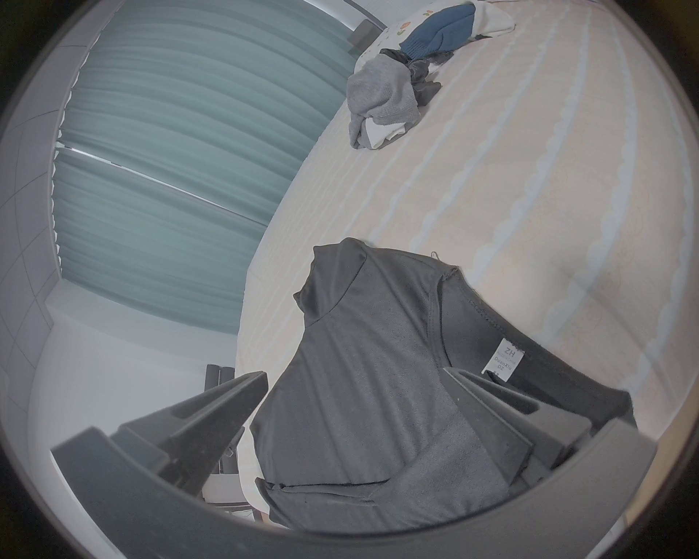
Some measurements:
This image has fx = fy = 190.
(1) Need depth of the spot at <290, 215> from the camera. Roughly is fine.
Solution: around 80 cm
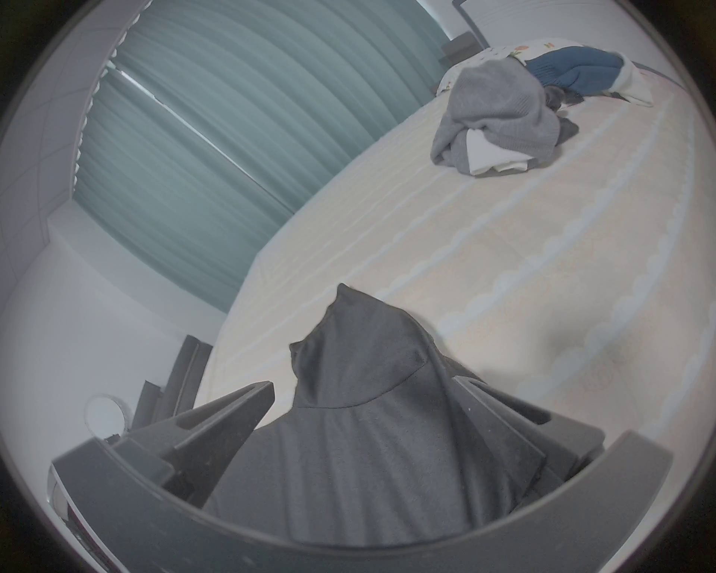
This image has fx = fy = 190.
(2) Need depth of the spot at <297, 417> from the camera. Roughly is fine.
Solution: around 20 cm
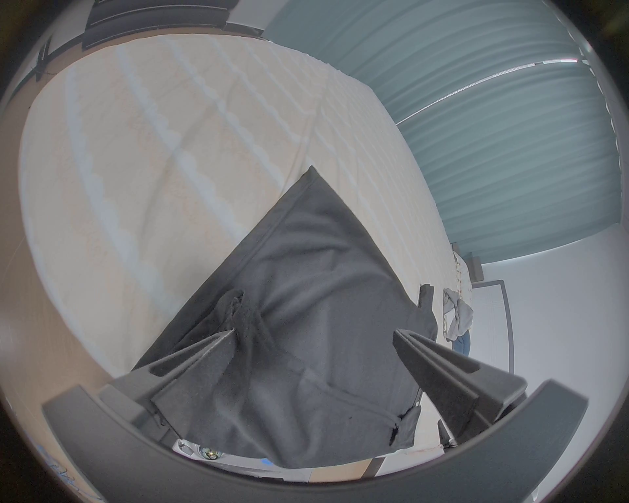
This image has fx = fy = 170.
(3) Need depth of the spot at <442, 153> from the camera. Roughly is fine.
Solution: around 106 cm
